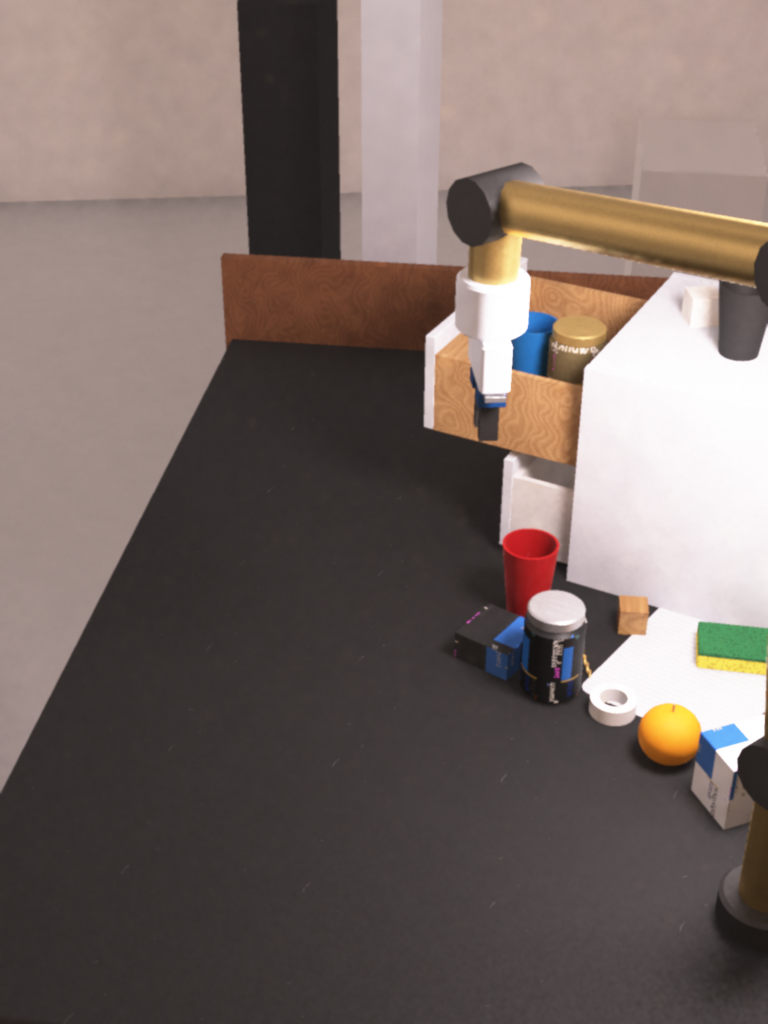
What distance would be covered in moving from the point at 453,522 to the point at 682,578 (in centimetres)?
33.9

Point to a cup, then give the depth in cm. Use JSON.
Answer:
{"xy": [740, 322], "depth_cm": 167.0}

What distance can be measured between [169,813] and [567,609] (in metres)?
0.48

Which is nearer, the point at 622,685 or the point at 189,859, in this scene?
the point at 189,859

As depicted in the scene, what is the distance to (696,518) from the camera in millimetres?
1709

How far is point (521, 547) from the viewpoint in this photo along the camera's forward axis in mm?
1768

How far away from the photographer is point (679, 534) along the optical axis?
1730mm

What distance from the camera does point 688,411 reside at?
5.403 ft

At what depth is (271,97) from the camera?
299.8 centimetres

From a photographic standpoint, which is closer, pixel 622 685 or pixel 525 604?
pixel 622 685

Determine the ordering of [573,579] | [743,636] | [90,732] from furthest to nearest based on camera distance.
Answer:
[573,579] → [743,636] → [90,732]

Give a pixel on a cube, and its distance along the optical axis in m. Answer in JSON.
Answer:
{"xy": [632, 615], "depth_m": 1.733}

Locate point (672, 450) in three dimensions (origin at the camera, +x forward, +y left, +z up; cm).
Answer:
(168.1, -33.1, 7.1)

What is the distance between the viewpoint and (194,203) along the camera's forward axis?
4751 mm

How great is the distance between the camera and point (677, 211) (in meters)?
1.17

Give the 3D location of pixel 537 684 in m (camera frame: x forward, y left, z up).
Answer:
(1.626, -0.170, -0.191)

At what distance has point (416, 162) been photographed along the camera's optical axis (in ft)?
8.46

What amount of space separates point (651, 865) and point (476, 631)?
0.37 m

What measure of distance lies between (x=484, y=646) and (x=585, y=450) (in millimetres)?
266
